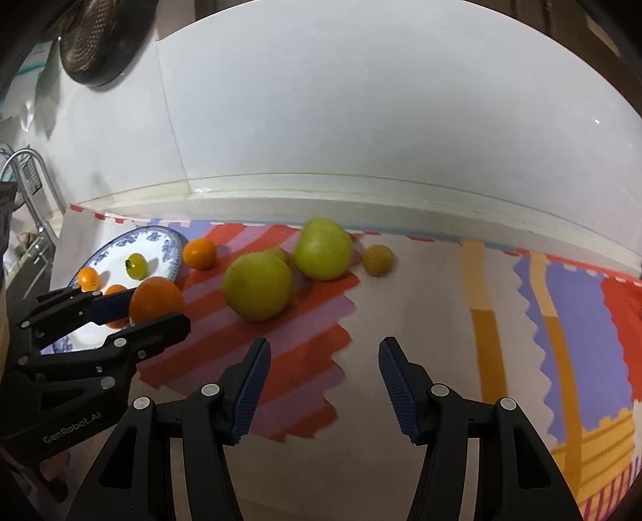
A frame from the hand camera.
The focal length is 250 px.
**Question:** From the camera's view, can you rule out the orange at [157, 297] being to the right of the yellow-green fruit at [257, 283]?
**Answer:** yes

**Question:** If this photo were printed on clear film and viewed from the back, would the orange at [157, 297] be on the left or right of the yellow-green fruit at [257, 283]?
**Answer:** right

